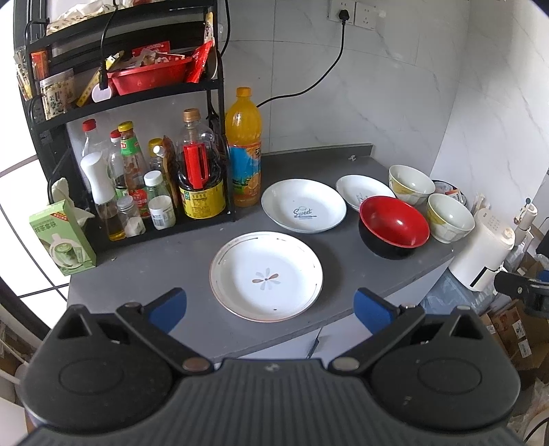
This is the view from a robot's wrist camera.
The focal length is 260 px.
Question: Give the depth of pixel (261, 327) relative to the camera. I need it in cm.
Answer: 40.6

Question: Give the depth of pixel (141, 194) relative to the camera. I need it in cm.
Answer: 51.0

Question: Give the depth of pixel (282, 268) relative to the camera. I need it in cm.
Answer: 49.2

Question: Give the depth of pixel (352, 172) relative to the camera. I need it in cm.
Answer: 80.0

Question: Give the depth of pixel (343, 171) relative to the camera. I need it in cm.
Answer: 79.7

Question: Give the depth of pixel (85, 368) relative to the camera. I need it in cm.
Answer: 4.7

